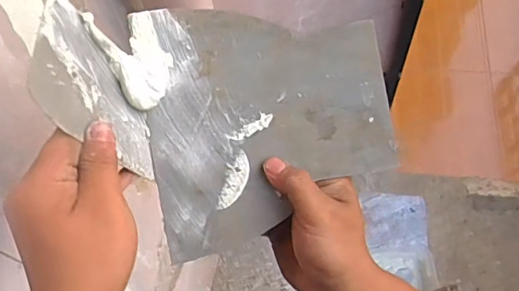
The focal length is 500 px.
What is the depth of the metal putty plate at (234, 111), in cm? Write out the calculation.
Edges: (180, 8), (180, 264)
Real size ~ 19.8 cm
Apparent size = 264 - 8 = 256 px
Distance from the camera = focal length * real size / apparent size = 500 * 19.8 / 256 = 38.7 cm
